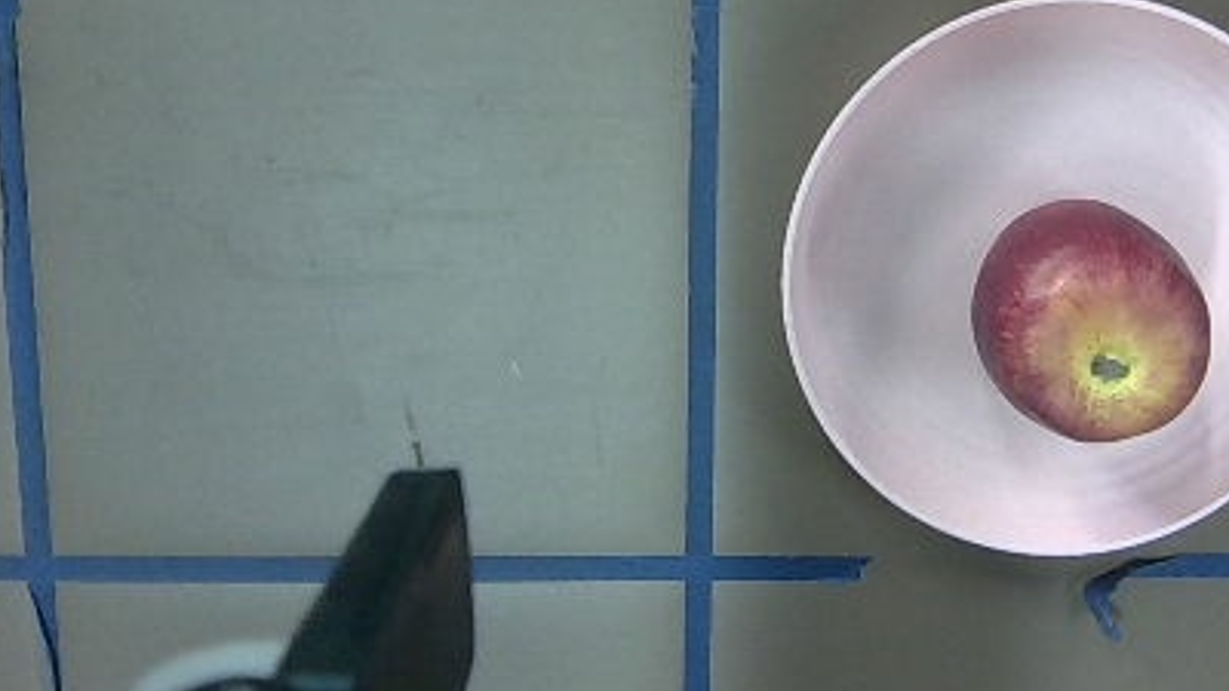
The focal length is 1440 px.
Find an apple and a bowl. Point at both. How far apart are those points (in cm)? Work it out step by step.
Apple: pixel (1092, 327), depth ≈ 43.9 cm
Bowl: pixel (1119, 99), depth ≈ 49.8 cm
Offset in the image plane ≈ 7.5 cm
Depth offset = 49.8 − 43.9 = 5.9 cm
Straight-line distance = √(offset in the image plane² + depth offset²) = √(7.5² + 5.9²) = 9.5 cm
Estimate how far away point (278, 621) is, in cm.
52.3
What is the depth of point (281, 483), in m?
0.515
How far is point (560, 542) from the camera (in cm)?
52.3
